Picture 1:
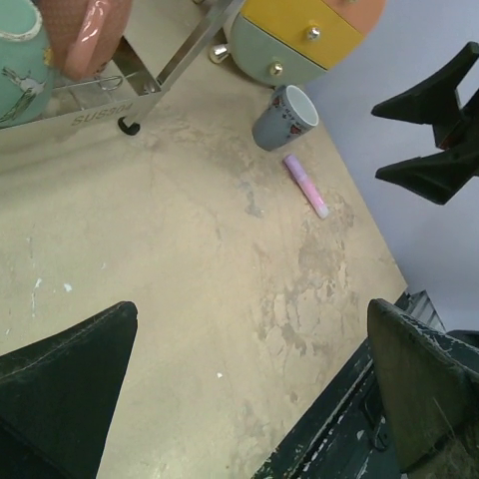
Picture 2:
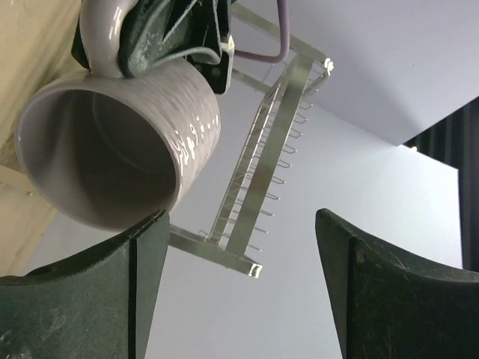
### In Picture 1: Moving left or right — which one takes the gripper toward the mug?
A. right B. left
B.

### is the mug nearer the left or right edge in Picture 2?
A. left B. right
A.

